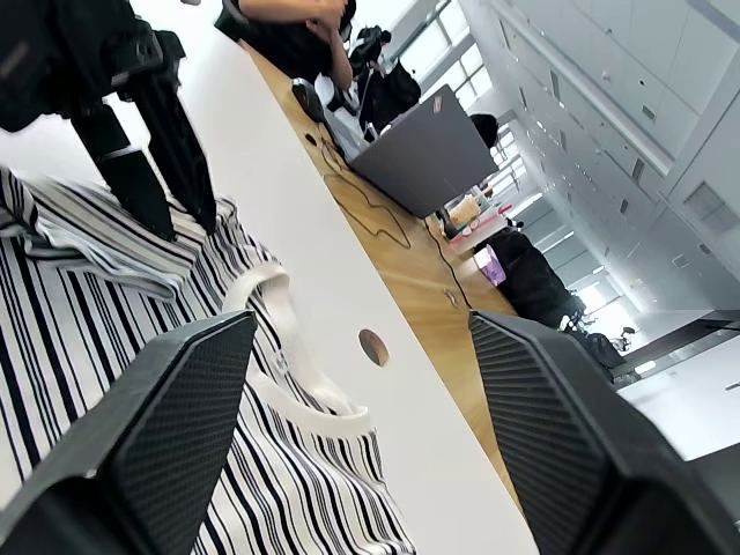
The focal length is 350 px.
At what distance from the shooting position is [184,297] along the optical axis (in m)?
0.235

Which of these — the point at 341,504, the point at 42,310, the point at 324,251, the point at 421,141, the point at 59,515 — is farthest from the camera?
the point at 421,141

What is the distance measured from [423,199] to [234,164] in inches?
23.35

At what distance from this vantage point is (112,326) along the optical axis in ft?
0.623

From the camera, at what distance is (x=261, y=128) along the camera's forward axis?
509mm

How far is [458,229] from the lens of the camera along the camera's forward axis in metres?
1.245

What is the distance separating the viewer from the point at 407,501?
288 millimetres

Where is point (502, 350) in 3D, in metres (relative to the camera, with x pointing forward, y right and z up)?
(0.082, 0.032, -0.012)

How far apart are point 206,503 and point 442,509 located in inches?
11.66

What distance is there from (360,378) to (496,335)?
264 millimetres

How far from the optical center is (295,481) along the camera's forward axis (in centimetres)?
21.5

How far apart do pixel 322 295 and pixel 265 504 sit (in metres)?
0.212

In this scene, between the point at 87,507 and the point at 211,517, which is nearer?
the point at 87,507

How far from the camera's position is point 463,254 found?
1165 millimetres

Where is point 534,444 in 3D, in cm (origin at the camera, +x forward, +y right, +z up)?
(7.0, 3.3, -2.9)

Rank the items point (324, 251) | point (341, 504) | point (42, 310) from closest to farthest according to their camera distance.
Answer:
point (42, 310)
point (341, 504)
point (324, 251)

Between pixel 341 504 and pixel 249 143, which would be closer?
pixel 341 504

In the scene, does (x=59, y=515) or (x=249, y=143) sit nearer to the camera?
(x=59, y=515)

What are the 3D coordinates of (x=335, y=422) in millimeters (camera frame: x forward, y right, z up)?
(261, -24, -92)

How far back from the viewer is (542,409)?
6.6 centimetres

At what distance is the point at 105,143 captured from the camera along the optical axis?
0.187 meters

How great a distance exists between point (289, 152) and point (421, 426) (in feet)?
1.418

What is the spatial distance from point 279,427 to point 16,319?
0.146 metres
